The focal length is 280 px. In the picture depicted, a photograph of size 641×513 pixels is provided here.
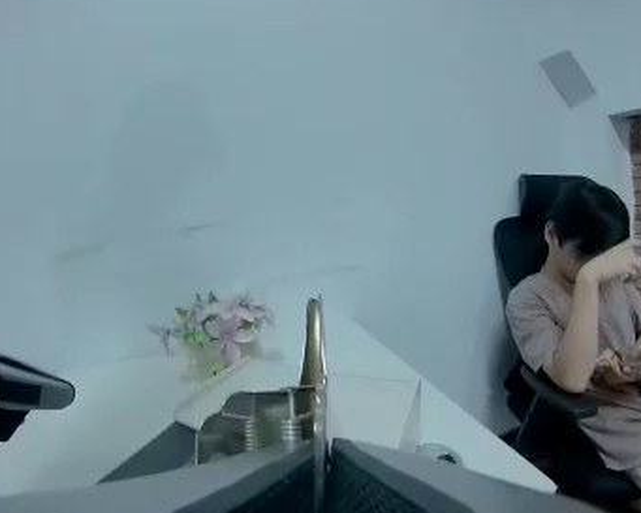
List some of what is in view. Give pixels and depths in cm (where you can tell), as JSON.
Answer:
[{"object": "person", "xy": [608, 329]}, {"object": "black office chair", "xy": [525, 250], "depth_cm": 79.7}, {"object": "plain white wall", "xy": [192, 104], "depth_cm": 63.6}]

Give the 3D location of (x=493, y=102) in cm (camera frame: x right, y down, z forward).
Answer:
(58.2, -55.0, 84.7)

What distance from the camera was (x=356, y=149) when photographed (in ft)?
2.413

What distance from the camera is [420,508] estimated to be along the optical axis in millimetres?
52

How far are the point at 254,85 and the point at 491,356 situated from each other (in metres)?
1.126

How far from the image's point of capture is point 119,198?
1.974 feet

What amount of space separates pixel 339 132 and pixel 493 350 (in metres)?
0.885

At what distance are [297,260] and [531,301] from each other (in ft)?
2.080

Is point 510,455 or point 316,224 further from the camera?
point 316,224

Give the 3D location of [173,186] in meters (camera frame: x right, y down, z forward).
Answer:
(-0.343, -0.170, 0.633)

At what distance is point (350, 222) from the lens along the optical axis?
0.738m

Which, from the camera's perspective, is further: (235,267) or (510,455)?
(235,267)

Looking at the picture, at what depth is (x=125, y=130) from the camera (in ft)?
1.965

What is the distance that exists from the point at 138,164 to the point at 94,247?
0.221m

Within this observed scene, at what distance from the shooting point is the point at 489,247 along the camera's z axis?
0.854 metres

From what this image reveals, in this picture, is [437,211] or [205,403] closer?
[205,403]

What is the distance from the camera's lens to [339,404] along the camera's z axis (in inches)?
10.11

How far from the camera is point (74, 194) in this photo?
1.879 ft
